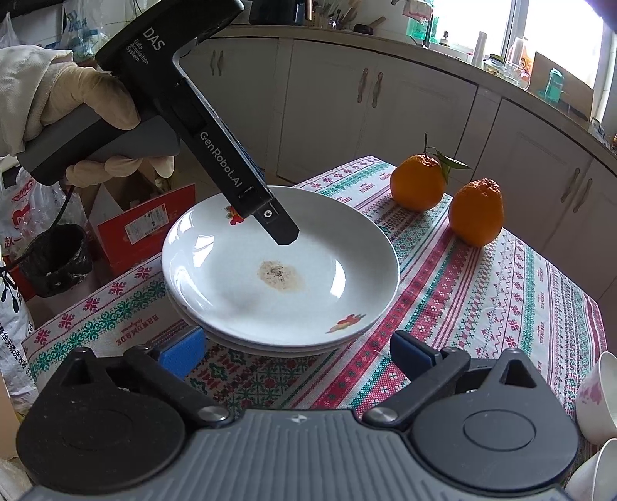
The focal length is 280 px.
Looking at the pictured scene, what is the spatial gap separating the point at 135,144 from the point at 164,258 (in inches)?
3.17

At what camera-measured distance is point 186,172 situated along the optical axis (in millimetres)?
1525

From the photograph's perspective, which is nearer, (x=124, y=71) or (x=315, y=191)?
(x=124, y=71)

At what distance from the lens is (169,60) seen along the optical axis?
11.1 centimetres

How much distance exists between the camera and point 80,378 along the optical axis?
0.208ft

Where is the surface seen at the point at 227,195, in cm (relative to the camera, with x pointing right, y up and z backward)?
(-3.8, 3.7, -15.0)

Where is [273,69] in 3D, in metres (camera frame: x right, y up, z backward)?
(-0.109, 0.865, -1.060)

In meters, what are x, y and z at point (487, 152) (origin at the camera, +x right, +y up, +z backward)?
(0.642, 0.381, -0.768)

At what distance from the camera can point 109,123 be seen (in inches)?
5.14

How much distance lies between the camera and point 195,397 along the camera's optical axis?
2.46 inches

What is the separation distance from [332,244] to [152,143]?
179 mm

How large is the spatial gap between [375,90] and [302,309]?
0.992 metres

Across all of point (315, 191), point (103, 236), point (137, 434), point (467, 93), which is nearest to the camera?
point (137, 434)

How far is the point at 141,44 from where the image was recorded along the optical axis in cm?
9.9

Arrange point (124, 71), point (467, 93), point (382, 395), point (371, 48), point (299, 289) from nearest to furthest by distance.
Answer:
point (124, 71) < point (382, 395) < point (299, 289) < point (467, 93) < point (371, 48)

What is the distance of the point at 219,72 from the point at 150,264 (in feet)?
4.675

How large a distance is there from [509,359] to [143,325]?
0.230 metres

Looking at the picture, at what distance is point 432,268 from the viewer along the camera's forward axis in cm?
30.0

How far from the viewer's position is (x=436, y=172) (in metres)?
0.342

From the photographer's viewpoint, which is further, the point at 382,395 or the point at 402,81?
the point at 402,81

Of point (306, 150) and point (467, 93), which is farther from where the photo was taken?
point (306, 150)

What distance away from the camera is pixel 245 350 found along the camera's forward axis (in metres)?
0.150

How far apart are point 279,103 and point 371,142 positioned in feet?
1.526
